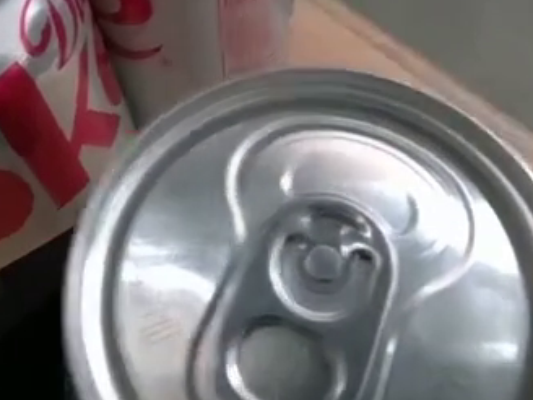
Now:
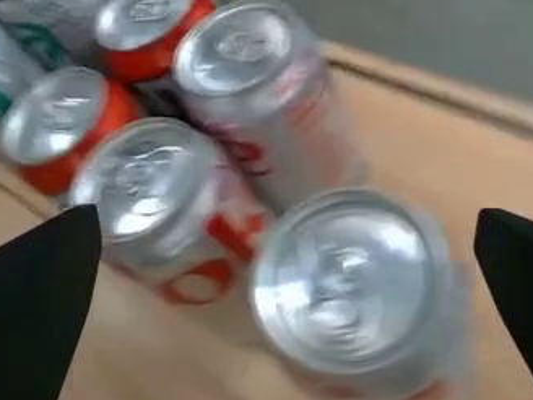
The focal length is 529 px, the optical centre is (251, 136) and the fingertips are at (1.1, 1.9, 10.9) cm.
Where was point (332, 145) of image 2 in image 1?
[258, 52]
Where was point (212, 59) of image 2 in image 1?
out of view
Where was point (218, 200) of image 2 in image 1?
[28, 48]
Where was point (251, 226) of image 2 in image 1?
[87, 132]
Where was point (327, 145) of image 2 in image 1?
[252, 49]
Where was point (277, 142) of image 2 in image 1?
[186, 1]
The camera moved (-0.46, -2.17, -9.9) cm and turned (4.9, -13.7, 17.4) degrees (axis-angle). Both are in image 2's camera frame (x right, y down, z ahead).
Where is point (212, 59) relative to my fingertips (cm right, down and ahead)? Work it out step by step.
In image 1: out of view, so can't triangulate
Estimated depth ≈ 22.6 cm
Right of the camera = (x − centre x) × depth ÷ focal length = (212 − 251) × 22.6 ÷ 529 = -1.7 cm
Down from the camera = (y − centre y) × depth ÷ focal length = (59 − 136) × 22.6 ÷ 529 = -3.3 cm
Offset = (right, down, depth) − fingertips = (-1.7, -3.3, 22.6) − (1.1, 1.9, 10.9) = (-2.8, -5.2, 11.7) cm
Between the fingers? no
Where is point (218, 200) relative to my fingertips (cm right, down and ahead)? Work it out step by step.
In image 1: (28, 48)
Lens distortion: small
With the camera's turn undone = (28, 48) rotated by (-4.9, 13.7, -17.4) degrees = (157, 145)
Disparity in x = 157 − 218 = -61 px
Pixels from centre = 157 − 251 = -94 px
Depth = (focal length × move right − pixels from centre × move ahead) ÷ disparity = (529 × (-0.46) − (-94) × (-9.9)) ÷ (-61) = (-243.34 − 930.6) ÷ (-61) = -1173.94 ÷ (-61) = 19.2 cm
Right of the camera = (x − centre x) × depth ÷ focal length = (218 − 251) × 19.2 ÷ 529 = -1.2 cm
Down from the camera = (y − centre y) × depth ÷ focal length = (200 − 136) × 19.2 ÷ 529 = 2.3 cm
Offset = (right, down, depth) − fingertips = (-1.2, 2.3, 19.2) − (1.1, 1.9, 10.9) = (-2.3, 0.4, 8.3) cm
Between the fingers? no
